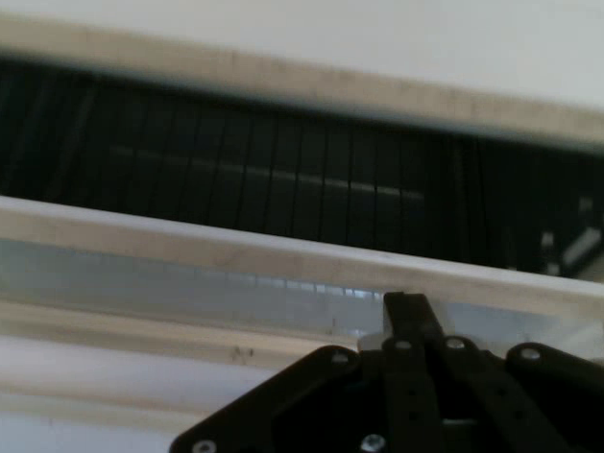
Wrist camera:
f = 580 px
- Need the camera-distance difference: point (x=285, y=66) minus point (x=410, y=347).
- It's 7.5 centimetres farther away.
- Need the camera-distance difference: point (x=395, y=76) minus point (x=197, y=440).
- It's 10.7 centimetres farther away.
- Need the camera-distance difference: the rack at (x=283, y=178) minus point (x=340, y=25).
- It's 29.4 centimetres farther away.
